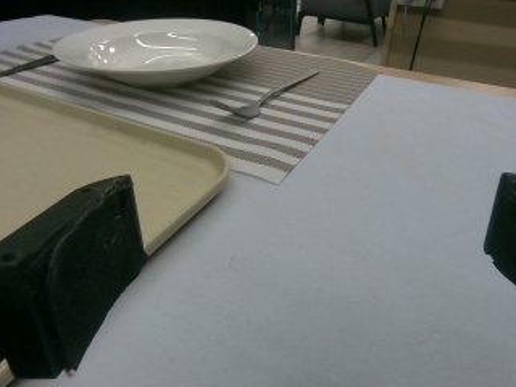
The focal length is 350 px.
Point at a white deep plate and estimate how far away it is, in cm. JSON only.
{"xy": [158, 52], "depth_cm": 43.8}
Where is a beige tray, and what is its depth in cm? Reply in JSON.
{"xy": [36, 145], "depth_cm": 26.2}
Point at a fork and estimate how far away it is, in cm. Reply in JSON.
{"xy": [249, 110], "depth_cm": 32.8}
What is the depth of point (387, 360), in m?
0.142
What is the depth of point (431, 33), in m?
1.324
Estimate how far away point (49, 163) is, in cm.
24.5
